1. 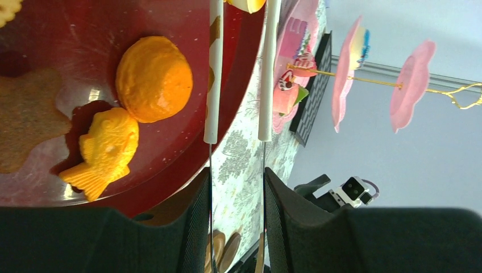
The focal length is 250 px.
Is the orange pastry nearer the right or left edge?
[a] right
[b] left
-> [b] left
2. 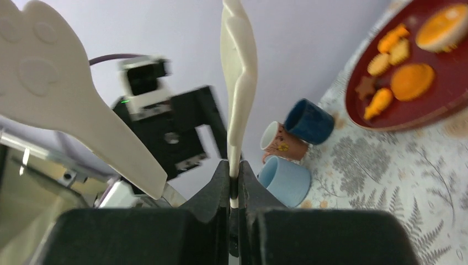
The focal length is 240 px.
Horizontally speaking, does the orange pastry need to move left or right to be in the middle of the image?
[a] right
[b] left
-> [b] left
